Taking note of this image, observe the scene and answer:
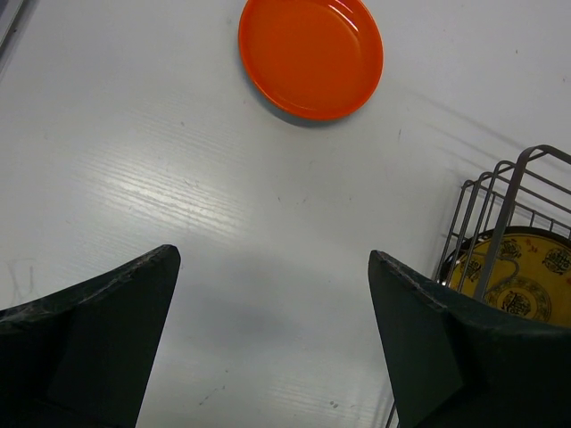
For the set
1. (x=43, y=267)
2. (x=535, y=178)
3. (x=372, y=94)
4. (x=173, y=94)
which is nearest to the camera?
(x=43, y=267)

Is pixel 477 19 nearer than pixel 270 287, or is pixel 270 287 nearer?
pixel 270 287

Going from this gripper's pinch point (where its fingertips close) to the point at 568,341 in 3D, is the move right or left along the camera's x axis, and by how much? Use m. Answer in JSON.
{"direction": "right", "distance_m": 0.042}

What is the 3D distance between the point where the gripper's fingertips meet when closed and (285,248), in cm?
20.1

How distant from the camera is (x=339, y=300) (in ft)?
1.19

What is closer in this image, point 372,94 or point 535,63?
point 372,94

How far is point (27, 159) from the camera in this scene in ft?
0.97

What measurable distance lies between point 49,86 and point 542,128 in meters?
0.55

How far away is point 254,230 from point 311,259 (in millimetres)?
65

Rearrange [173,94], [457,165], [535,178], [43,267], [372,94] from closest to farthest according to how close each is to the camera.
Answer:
[43,267]
[173,94]
[372,94]
[457,165]
[535,178]

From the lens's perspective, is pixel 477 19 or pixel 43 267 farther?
pixel 477 19

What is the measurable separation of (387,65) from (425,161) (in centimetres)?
11.5

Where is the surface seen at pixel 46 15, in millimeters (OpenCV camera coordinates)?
(-210, -178, 305)

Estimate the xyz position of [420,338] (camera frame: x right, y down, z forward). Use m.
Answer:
(0.035, 0.032, 0.091)

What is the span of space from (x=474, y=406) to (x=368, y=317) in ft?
1.02

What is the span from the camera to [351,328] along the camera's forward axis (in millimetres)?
363

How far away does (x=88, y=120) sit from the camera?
310 mm

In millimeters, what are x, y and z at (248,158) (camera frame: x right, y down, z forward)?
(-36, -58, 344)

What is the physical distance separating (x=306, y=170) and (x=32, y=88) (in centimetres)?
25.6

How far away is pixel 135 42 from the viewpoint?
0.32 meters

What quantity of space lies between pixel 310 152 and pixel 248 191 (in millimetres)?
76

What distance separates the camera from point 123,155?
316mm

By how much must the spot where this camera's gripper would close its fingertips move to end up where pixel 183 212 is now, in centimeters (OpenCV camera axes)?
(-8.9, -2.1, 17.7)

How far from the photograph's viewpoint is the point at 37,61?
302mm

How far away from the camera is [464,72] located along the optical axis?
1.359 ft

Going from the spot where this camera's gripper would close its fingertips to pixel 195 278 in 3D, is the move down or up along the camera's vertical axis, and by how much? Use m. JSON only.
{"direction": "down", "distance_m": 0.041}

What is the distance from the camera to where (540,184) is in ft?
1.43
